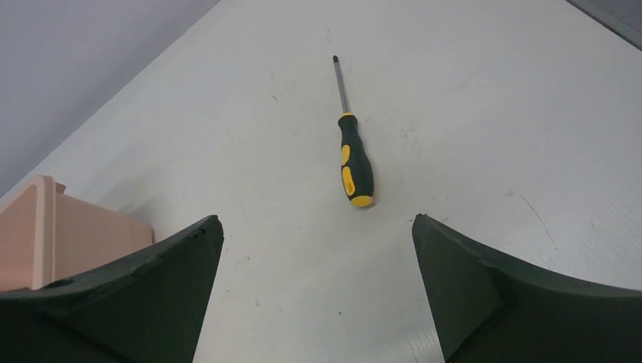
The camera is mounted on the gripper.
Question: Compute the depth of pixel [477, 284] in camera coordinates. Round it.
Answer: roughly 4in

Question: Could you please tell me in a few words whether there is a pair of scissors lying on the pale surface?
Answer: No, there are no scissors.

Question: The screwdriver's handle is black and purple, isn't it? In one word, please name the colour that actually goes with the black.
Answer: Yellow

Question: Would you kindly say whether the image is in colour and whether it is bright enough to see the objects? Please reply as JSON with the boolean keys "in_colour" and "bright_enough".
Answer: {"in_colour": true, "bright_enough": true}

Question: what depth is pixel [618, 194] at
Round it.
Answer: roughly 9in

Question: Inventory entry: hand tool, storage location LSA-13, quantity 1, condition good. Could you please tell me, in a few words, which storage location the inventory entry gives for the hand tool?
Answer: Location LSA-13

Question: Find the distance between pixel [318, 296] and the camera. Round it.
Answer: roughly 12in

